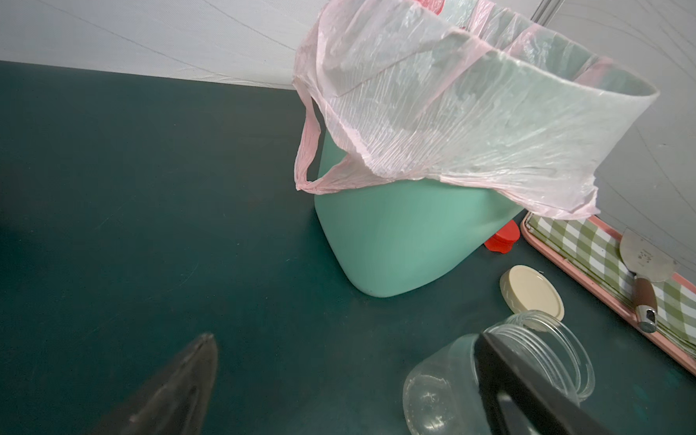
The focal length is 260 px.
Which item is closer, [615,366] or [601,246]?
[615,366]

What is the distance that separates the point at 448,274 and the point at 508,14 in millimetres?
301

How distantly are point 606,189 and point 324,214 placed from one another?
2.269ft

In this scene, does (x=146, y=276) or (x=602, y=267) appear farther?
(x=602, y=267)

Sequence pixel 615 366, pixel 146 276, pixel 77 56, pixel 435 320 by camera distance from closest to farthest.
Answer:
pixel 146 276, pixel 435 320, pixel 615 366, pixel 77 56

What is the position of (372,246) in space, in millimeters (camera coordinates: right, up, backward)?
(24, -25, -258)

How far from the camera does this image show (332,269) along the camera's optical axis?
328 mm

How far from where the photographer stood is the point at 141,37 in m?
0.421

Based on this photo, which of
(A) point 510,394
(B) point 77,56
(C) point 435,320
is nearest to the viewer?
(A) point 510,394

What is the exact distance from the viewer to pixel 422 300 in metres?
0.338

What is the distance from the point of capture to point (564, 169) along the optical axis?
170mm

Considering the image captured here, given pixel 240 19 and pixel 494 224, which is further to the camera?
pixel 240 19

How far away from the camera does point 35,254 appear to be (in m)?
0.249

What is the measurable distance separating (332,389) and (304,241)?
157mm

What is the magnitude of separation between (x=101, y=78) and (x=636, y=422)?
0.869 metres

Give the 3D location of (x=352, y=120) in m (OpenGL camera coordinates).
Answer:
(0.003, 0.063, -0.179)

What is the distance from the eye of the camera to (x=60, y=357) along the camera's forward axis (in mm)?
213

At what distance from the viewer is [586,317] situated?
399 mm

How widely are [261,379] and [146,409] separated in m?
0.201

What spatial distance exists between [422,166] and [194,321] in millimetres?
245

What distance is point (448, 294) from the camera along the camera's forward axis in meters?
0.354

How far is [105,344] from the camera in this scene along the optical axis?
225 millimetres

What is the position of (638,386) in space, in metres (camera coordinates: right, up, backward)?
(0.367, -0.200, -0.349)
